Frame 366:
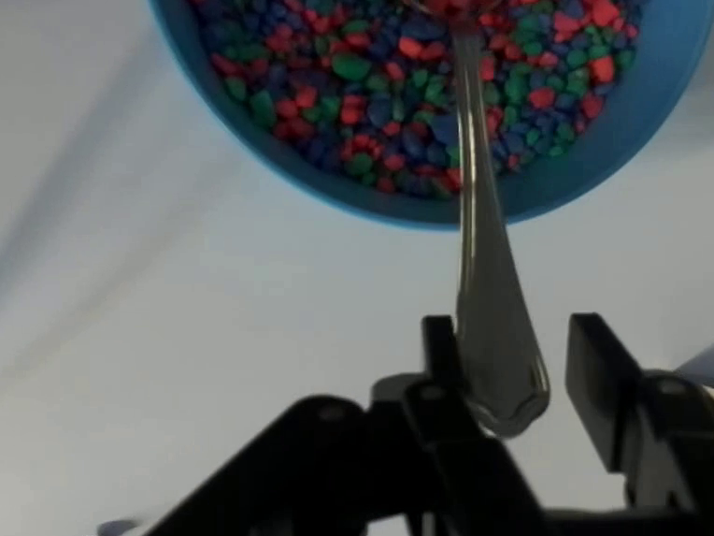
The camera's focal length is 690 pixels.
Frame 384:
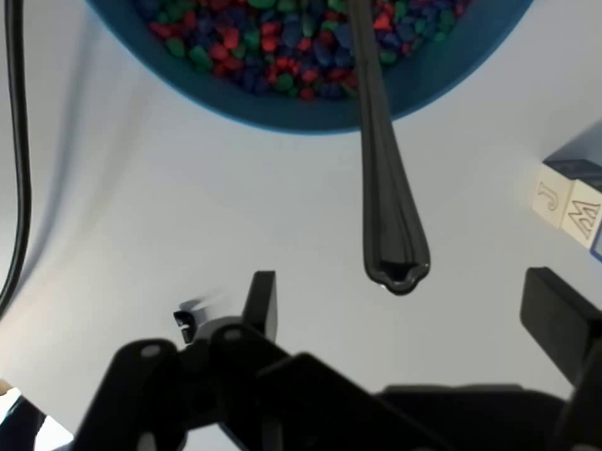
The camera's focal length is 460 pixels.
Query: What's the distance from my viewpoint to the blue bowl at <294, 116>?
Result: Approximately 189 mm.
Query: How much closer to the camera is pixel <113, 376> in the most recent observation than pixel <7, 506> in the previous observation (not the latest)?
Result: 160 mm.
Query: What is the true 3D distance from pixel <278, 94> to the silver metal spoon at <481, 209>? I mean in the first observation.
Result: Approximately 79 mm.
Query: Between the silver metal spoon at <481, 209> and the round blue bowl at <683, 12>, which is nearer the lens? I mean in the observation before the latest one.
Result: The silver metal spoon.
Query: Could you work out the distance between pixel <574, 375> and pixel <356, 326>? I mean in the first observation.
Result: Approximately 117 mm.
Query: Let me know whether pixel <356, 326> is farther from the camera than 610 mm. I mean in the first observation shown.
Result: No.
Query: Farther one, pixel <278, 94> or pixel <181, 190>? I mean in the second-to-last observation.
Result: Pixel <181, 190>.
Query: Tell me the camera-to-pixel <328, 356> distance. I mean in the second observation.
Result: Approximately 334 mm.
